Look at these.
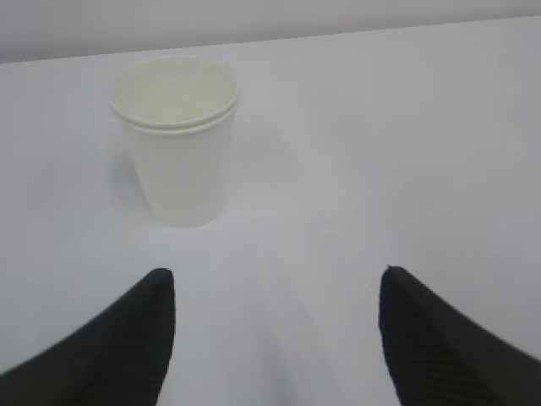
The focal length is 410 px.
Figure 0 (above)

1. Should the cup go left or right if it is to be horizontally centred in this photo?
right
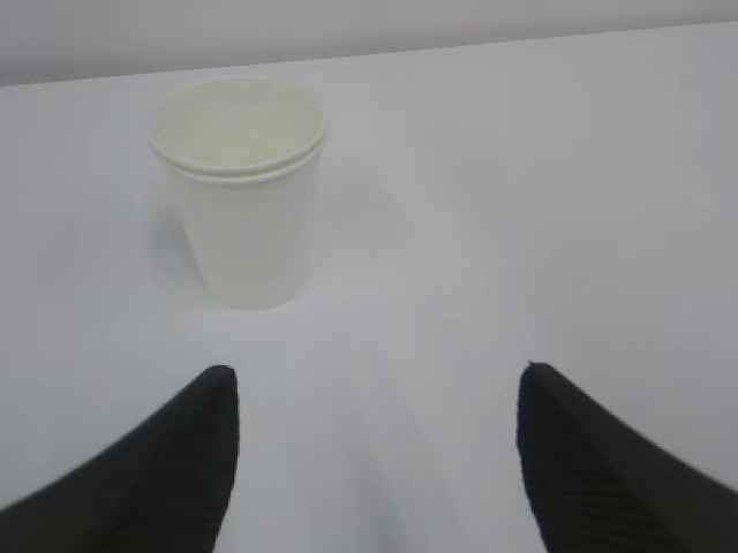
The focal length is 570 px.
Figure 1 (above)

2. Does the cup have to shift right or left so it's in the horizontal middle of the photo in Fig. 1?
right
